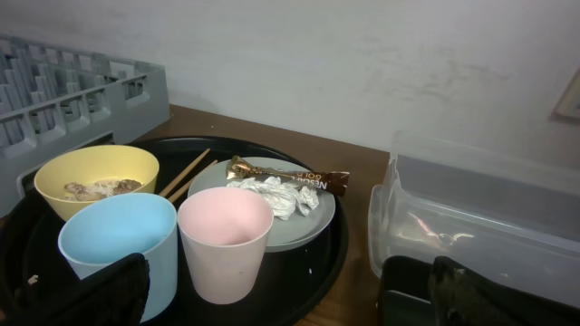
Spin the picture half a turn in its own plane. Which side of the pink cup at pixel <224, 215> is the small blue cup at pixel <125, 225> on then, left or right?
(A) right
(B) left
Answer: A
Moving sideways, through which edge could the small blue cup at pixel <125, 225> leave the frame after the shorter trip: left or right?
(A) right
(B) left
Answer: B
